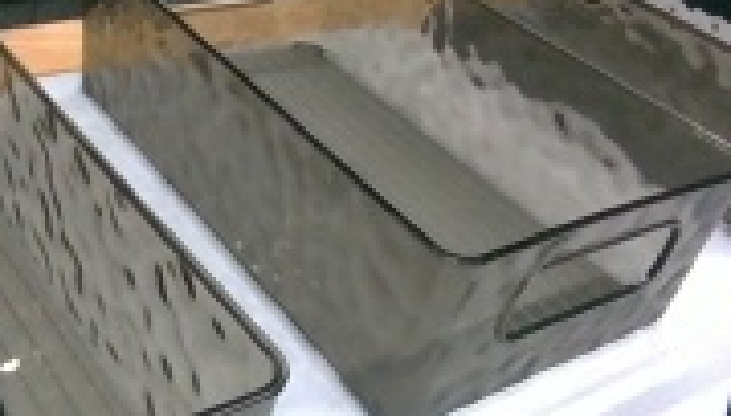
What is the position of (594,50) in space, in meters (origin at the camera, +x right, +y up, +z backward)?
(0.115, 0.081, -0.494)

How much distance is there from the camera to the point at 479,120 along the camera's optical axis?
0.44 metres

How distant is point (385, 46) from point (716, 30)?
23.6 centimetres

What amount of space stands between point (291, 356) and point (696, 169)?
172 millimetres

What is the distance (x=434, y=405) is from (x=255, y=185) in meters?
0.10

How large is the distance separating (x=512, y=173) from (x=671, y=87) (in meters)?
0.09

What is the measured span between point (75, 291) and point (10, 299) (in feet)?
0.09

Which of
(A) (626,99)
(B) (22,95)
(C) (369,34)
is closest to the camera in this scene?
(B) (22,95)

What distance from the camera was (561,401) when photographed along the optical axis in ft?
1.10

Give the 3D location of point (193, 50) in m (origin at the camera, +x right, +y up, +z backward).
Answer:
(-0.067, 0.061, -0.341)

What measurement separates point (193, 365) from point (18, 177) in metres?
0.12

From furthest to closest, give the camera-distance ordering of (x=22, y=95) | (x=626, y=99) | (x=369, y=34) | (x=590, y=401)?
(x=369, y=34)
(x=626, y=99)
(x=590, y=401)
(x=22, y=95)

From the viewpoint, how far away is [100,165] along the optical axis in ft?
0.85

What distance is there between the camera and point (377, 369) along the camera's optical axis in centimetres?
29.6

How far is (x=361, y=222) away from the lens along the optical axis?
0.28 m

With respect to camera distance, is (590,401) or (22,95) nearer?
(22,95)

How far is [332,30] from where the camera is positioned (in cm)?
51.3

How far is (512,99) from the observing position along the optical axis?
42.7 centimetres

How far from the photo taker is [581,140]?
1.320ft

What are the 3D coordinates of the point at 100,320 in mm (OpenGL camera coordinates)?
(-89, -37, -285)

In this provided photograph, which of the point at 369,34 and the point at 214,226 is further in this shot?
the point at 369,34

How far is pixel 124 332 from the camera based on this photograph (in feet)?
0.90

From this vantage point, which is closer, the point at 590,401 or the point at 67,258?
the point at 67,258
